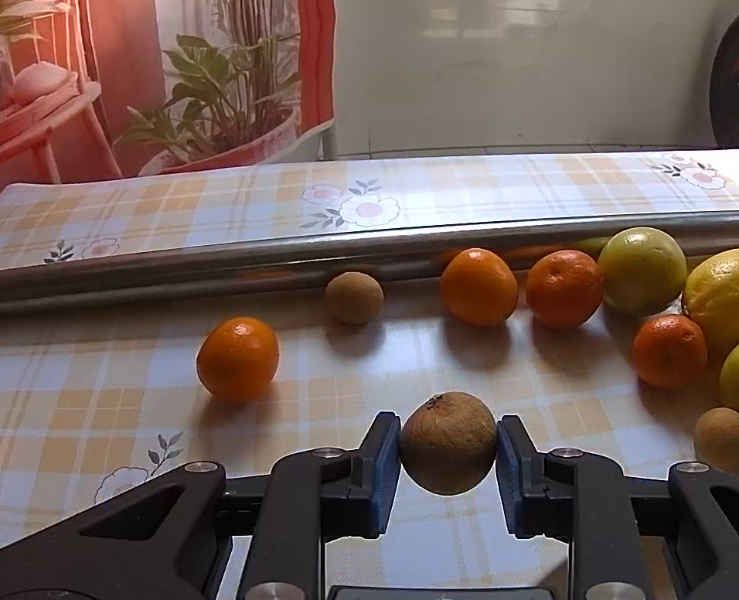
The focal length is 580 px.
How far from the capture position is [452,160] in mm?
434

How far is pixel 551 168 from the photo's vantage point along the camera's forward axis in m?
0.419

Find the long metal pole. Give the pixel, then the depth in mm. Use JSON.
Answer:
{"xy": [379, 251], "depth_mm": 301}

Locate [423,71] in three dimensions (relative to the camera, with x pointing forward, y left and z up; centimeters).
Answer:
(131.4, -11.9, 54.8)

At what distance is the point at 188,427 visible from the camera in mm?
248

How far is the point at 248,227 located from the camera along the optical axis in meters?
0.364

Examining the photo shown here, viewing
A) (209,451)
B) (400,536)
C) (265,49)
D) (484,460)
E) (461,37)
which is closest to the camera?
(484,460)

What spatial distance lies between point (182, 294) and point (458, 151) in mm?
1249

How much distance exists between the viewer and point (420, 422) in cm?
14.2

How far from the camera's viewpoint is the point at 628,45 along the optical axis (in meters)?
1.280

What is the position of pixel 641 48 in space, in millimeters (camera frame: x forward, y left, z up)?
(1283, -691, 660)

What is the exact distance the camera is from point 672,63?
1.302 metres

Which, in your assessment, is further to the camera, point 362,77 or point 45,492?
point 362,77

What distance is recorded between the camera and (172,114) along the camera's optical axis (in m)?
0.875

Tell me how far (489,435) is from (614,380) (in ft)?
0.484

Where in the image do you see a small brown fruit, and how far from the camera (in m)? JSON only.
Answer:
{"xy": [448, 442], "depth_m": 0.136}

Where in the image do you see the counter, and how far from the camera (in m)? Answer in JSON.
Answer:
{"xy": [31, 425], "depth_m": 0.247}

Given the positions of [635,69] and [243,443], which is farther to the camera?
[635,69]

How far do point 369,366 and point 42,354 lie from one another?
0.182m

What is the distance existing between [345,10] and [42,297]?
1.114m
